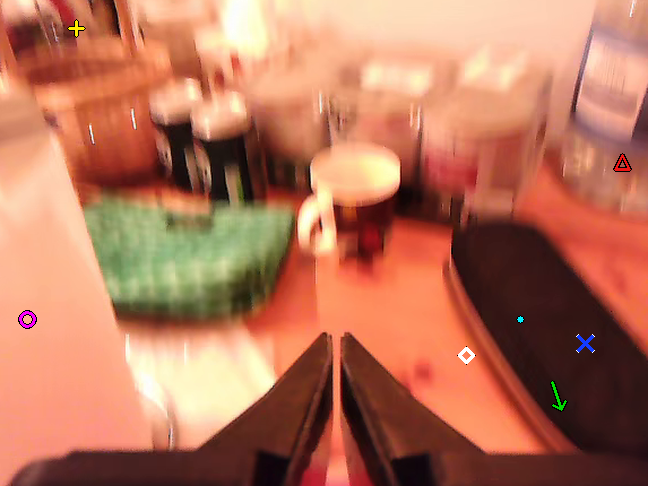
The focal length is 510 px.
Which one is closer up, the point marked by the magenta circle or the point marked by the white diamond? The point marked by the magenta circle
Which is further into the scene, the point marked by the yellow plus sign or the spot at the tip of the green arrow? The point marked by the yellow plus sign
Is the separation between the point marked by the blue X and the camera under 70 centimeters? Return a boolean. True
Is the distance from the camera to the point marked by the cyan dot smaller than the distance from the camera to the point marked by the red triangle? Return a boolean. True
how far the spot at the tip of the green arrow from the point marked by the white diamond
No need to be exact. 9 centimeters
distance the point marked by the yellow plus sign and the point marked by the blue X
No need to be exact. 73 centimeters
